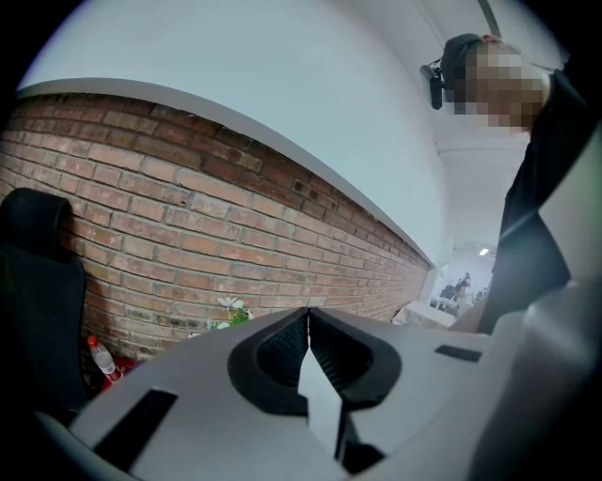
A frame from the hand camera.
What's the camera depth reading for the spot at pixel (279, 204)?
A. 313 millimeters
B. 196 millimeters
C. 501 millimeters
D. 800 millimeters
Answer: C.
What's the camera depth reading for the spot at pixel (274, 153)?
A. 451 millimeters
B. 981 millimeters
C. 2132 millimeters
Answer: A.
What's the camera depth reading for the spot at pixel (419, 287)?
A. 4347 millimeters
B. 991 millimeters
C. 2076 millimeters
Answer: C.
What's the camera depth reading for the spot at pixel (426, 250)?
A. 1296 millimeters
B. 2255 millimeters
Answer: A.
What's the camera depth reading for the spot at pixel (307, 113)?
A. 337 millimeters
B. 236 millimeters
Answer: A.
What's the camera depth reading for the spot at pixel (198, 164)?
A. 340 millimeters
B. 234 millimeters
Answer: A.
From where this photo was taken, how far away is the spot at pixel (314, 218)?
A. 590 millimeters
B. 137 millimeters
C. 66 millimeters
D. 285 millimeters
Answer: A.
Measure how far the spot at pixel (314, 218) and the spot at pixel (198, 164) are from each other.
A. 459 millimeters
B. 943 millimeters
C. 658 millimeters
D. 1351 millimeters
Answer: A.
